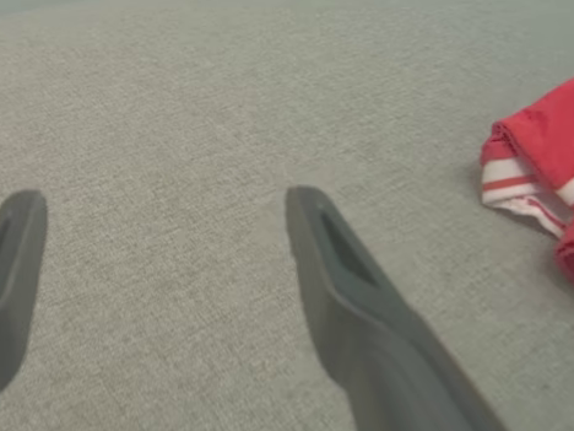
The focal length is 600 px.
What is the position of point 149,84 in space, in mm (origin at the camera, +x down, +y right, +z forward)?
(-66, -69, 295)

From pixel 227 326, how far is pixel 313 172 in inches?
3.51

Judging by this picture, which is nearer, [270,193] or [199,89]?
[270,193]

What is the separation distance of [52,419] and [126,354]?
1.15 inches

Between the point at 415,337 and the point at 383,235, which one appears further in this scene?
the point at 383,235

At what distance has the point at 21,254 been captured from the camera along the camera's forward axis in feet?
0.271

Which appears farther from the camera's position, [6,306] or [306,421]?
[306,421]

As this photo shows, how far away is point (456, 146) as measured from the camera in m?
0.297

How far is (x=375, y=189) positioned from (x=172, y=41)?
15.2cm

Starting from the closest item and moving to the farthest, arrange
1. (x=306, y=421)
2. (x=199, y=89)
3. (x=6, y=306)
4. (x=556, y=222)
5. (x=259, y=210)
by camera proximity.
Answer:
(x=6, y=306)
(x=306, y=421)
(x=259, y=210)
(x=556, y=222)
(x=199, y=89)

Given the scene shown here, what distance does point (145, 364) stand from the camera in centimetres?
18.4

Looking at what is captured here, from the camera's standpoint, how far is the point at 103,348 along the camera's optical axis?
0.185 meters

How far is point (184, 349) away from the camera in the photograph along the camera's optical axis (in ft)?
0.625

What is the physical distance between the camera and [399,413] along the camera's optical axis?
0.231 feet

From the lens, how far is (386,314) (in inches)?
3.18

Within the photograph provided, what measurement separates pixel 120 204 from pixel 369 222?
0.322ft

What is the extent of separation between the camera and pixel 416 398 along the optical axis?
0.232ft

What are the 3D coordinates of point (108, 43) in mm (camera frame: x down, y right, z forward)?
(-97, -100, 324)

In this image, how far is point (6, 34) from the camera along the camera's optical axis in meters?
0.323

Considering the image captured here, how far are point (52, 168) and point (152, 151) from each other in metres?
0.044

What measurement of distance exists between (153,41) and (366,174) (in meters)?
0.150

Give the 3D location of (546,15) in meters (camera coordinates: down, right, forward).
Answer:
(-0.143, 0.183, 0.452)

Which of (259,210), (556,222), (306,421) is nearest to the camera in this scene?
(306,421)
